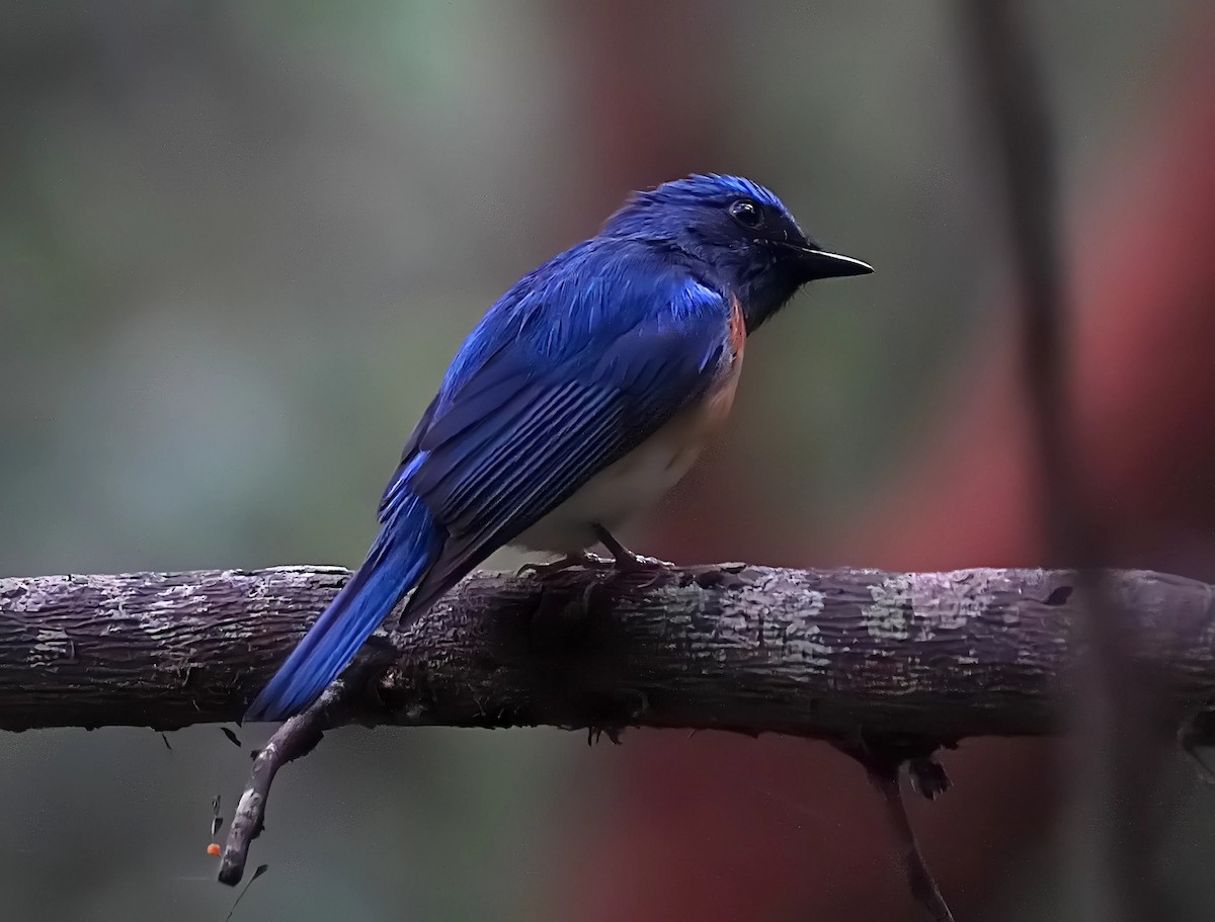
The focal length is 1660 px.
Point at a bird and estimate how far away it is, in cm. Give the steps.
Position in the image: (571, 407)
Edges: (245, 718), (780, 203)
Span in the image = √((780 - 245)² + (718 - 203)²) = 743 px
True span ≈ 12.0 cm
Depth = focal length · true span / span in the image = 1660 · 12.0 / 743 = 26.8 cm
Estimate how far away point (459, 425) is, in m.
0.262
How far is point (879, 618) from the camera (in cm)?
23.9
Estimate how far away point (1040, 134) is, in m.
0.185
